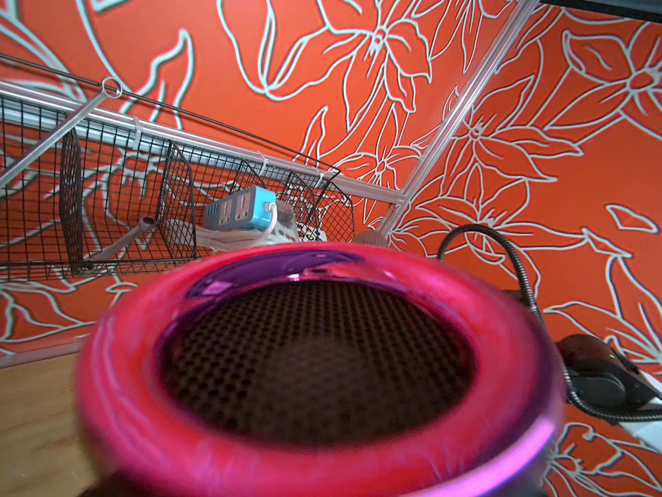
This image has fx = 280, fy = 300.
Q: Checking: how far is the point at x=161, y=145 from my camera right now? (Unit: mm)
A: Looks like 361 mm.
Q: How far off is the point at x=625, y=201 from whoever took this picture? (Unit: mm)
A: I'd say 614 mm.
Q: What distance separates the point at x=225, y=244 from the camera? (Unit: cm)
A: 36.5 cm.
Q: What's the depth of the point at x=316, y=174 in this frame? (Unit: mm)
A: Roughly 581 mm.
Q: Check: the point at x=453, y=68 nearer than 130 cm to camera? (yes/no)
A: yes
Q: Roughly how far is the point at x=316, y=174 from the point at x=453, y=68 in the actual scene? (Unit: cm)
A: Estimated: 43.6 cm.
